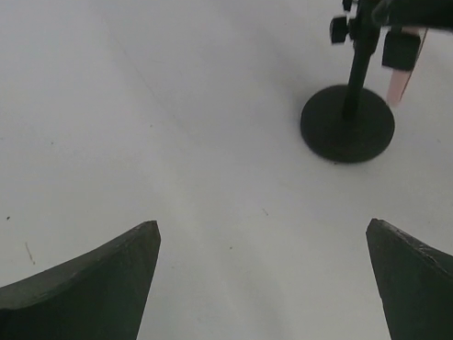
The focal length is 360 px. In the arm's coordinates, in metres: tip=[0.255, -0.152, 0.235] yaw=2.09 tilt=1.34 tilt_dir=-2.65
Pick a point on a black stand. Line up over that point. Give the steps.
Black stand: at (347, 122)
Spot straight below the gripper: (248, 300)
Error right in the picture ≈ 0.118 m
Error up in the picture ≈ 0.206 m
Picture right, in the arm's axes = (cos(yaw), sin(yaw)) = (cos(2.09), sin(2.09)) = (-0.496, 0.868)
Picture up, in the arm's axes = (-sin(yaw), cos(yaw)) = (-0.868, -0.496)
Move = error right * picture right + error up * picture up = 0.118 * (-0.496, 0.868) + 0.206 * (-0.868, -0.496) = (-0.237, 0.000) m
New position = tip + move = (0.255, -0.152) + (-0.237, 0.000) = (0.018, -0.152) m
Length of the move = sqrt((-0.237)^2 + 0.000^2) = 0.237 m
Lined up to begin with (within 0.02 m)? 0.237 >= 0.02, so no
